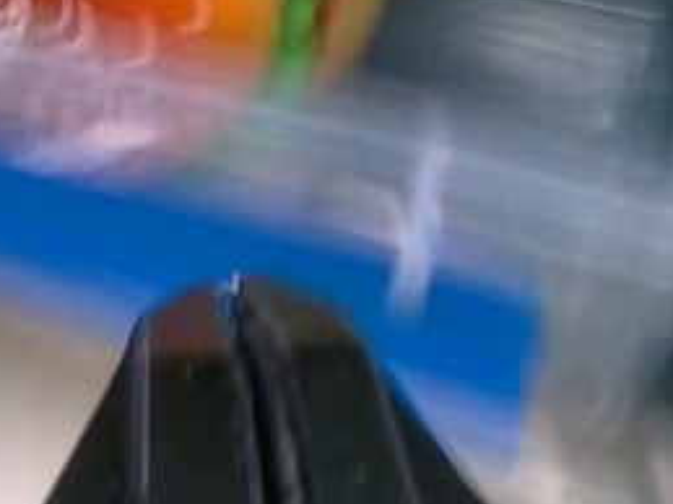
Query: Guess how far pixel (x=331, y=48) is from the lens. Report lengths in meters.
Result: I'd say 0.190 m.
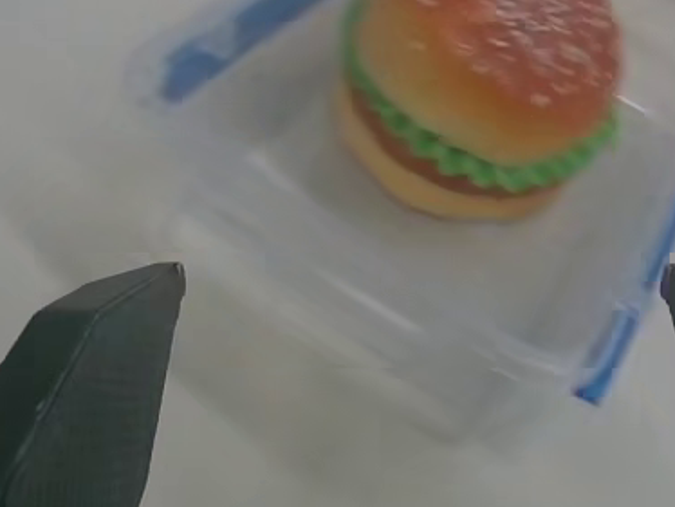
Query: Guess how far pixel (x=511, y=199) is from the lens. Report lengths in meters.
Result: I'd say 0.215 m.
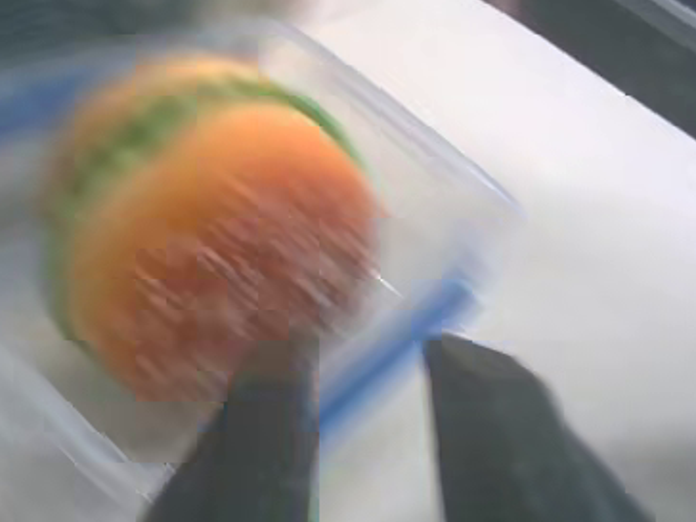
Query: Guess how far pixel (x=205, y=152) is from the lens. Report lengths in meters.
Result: I'd say 0.207 m.
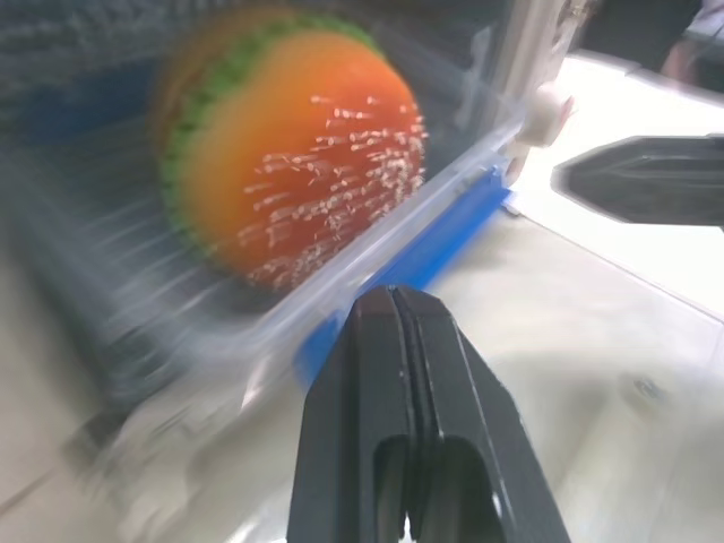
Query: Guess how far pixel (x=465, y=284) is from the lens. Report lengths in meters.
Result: I'd say 0.251 m.
